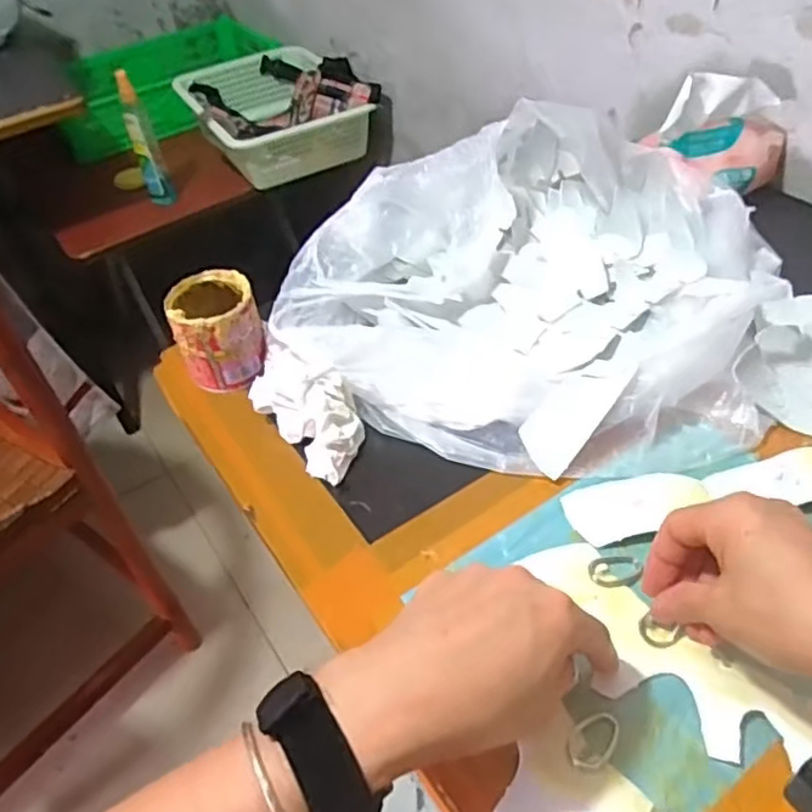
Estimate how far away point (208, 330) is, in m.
0.526
